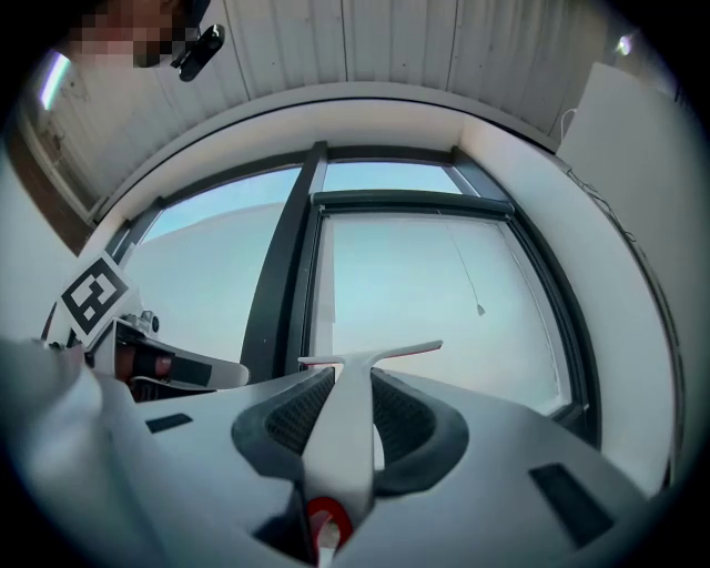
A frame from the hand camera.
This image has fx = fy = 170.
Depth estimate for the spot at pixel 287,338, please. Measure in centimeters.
33.6 cm.
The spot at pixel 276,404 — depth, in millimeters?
56 mm.
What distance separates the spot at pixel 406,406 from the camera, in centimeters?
6.8 cm.
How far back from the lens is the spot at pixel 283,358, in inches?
12.3 in.
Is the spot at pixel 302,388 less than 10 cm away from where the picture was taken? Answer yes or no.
Yes.
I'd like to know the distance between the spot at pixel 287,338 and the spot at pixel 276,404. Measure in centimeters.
30.7 cm.
